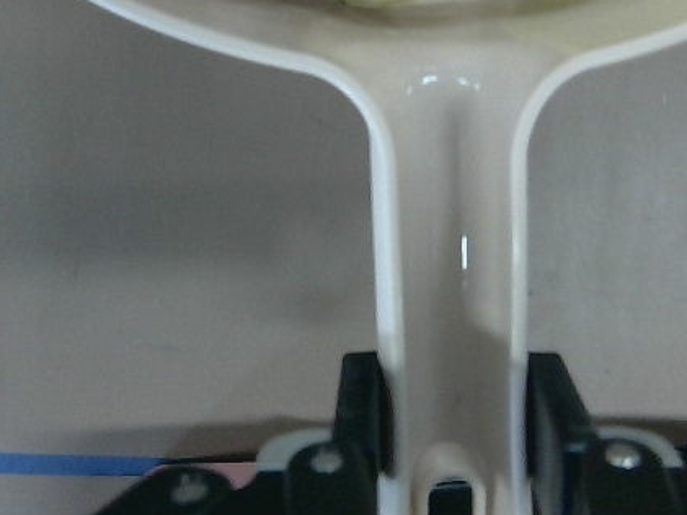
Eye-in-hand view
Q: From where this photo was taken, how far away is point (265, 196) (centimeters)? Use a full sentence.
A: Point (265, 196) sits 33.9 centimeters from the camera.
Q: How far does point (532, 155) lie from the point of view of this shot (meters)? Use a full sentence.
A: From the lens, point (532, 155) is about 0.339 meters away.
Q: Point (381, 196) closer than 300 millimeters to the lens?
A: yes
